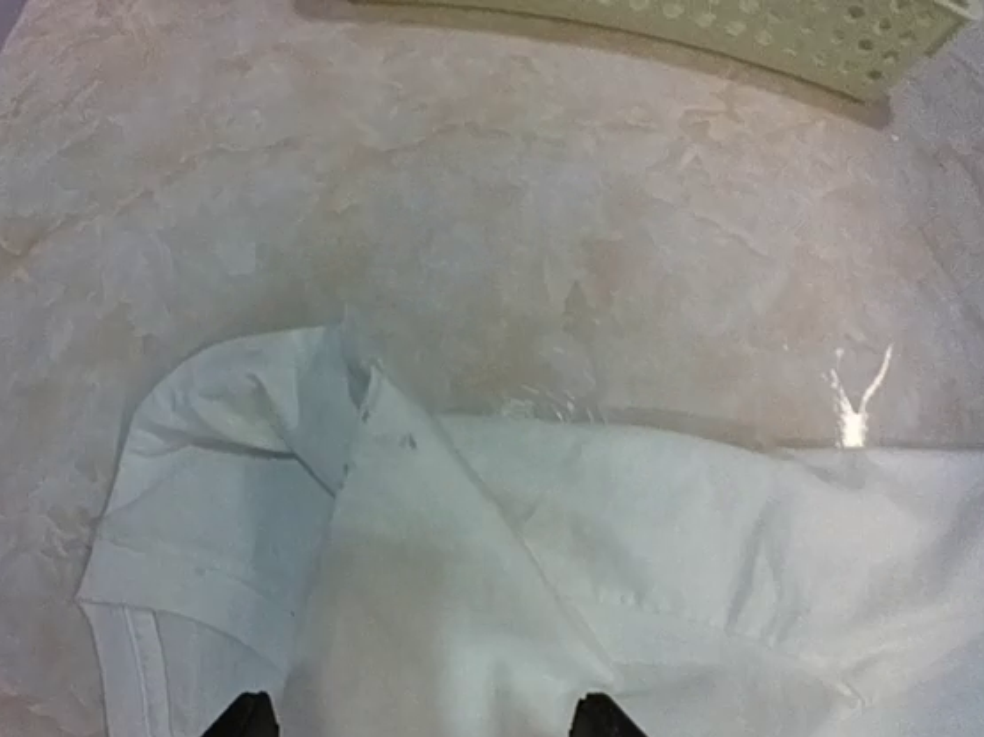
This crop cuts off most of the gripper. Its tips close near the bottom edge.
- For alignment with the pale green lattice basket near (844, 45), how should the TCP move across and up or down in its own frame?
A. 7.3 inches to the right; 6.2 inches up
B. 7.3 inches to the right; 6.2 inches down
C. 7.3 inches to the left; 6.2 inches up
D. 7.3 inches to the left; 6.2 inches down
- A
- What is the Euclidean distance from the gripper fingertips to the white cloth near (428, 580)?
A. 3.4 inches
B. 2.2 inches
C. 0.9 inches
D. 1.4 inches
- A
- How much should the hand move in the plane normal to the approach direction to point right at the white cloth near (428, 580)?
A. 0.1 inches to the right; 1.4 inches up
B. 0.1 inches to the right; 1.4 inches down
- B
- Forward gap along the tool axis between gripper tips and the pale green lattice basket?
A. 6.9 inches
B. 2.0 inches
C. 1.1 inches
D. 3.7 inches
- A
